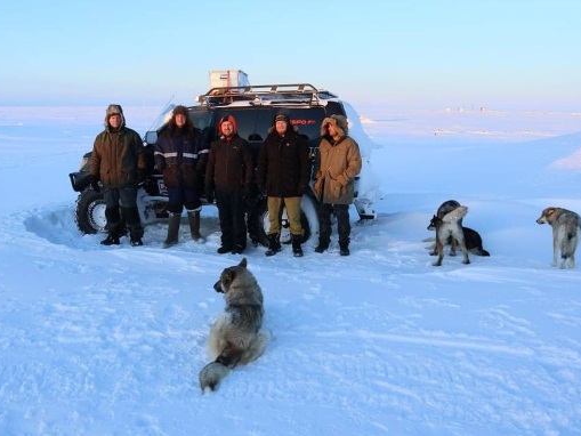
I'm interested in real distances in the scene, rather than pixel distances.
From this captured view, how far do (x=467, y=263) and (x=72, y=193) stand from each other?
26.8ft

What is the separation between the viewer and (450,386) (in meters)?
3.21

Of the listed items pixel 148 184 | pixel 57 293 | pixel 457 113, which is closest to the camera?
pixel 57 293

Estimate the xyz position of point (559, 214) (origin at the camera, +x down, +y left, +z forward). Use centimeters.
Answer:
(-5, -321, 618)

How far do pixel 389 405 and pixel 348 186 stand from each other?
12.0 feet

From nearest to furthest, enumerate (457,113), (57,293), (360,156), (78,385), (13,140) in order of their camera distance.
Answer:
(78,385) < (57,293) < (360,156) < (13,140) < (457,113)

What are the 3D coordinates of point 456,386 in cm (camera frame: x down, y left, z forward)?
(105, -103, 321)

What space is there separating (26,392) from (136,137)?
4.20 m

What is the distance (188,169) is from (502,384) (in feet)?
15.0

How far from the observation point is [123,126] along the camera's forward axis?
21.9 feet

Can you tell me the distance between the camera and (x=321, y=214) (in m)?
6.68

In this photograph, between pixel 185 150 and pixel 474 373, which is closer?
pixel 474 373

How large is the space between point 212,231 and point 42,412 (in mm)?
5245

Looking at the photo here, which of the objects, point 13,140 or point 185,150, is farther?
point 13,140

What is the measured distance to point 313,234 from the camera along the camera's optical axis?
6.89m

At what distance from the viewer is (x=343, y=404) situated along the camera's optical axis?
3.03 m

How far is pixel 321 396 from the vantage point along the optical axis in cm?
311

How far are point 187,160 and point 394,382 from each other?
4253mm

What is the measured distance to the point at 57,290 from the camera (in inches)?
186

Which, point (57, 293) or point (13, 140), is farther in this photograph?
point (13, 140)

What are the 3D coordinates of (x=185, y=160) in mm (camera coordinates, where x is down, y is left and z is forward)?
(-748, 1363, 6552)

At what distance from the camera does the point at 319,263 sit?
621cm

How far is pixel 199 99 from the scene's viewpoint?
7.58m
